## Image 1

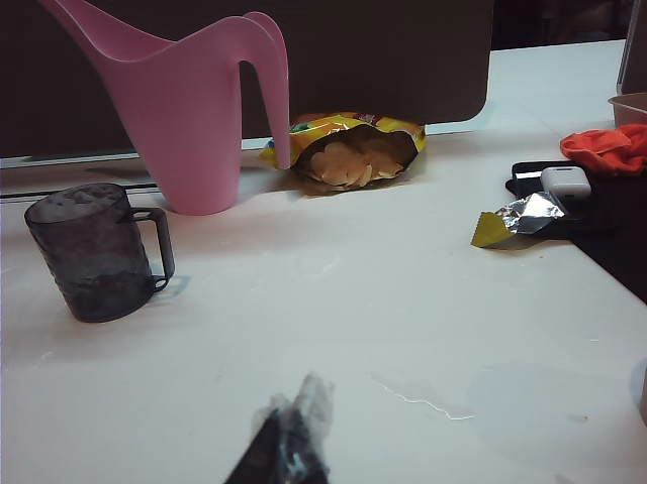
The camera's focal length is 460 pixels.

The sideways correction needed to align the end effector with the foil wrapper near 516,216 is 180 millimeters right.
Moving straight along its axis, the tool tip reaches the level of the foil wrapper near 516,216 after 326 millimeters.
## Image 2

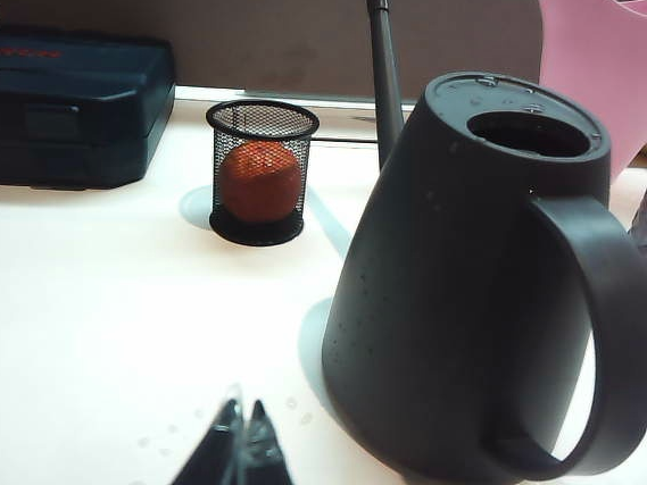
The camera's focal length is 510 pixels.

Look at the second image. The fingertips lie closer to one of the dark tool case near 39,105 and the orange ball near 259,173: the orange ball.
